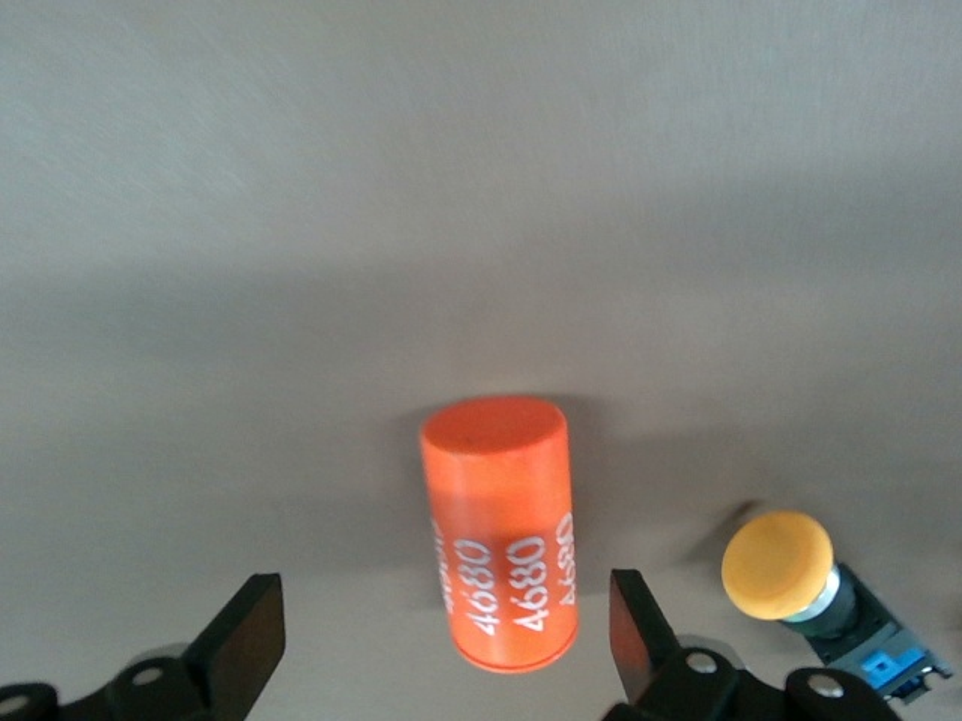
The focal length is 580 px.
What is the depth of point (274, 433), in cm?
20.5
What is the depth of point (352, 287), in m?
0.19
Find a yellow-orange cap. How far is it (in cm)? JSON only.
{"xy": [776, 567], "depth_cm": 19.0}
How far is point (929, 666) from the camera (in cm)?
19.5
